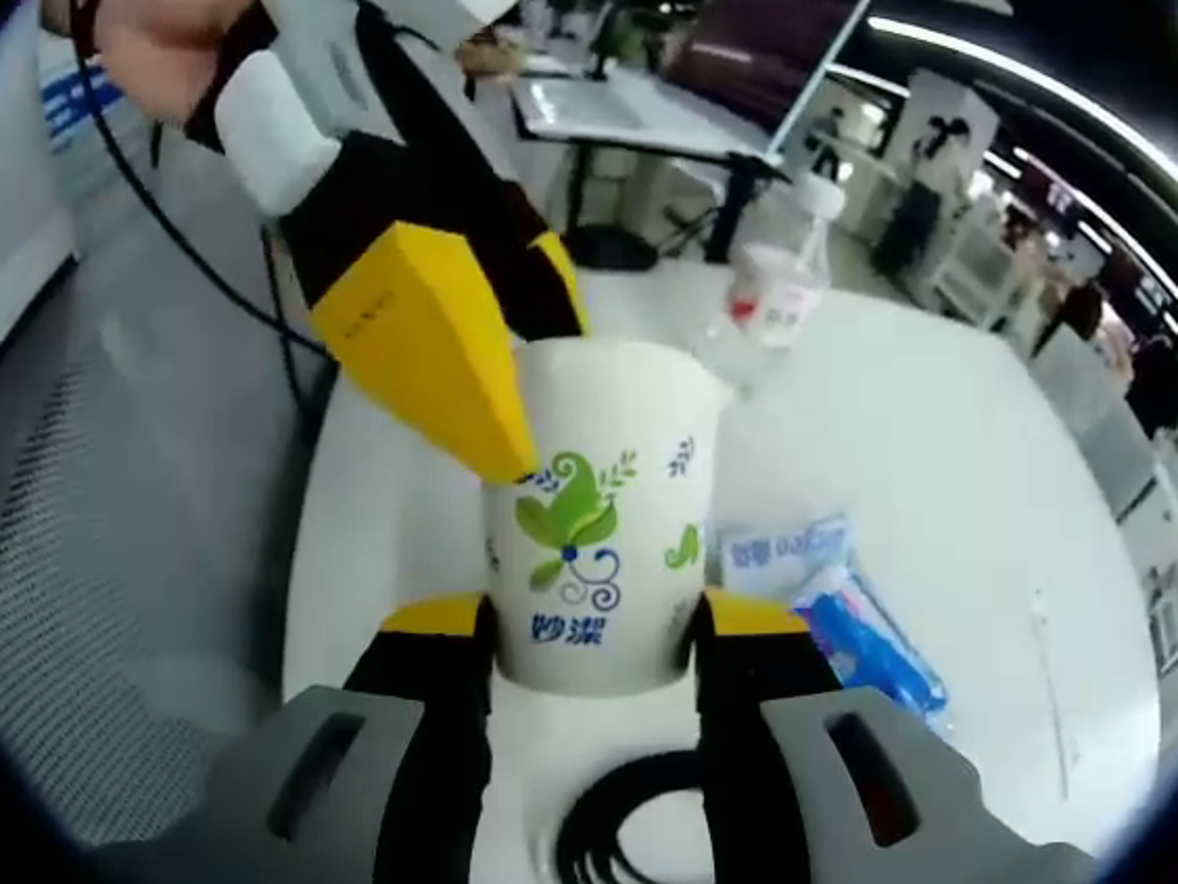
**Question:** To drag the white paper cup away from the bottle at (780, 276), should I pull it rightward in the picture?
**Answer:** No

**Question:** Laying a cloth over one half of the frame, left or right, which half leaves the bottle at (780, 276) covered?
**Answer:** Right

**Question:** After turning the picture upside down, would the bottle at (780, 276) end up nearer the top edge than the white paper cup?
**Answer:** No

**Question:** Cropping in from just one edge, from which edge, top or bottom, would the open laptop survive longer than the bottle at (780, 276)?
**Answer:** Bottom

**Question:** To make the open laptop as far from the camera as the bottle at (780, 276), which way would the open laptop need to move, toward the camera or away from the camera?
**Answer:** Toward the camera

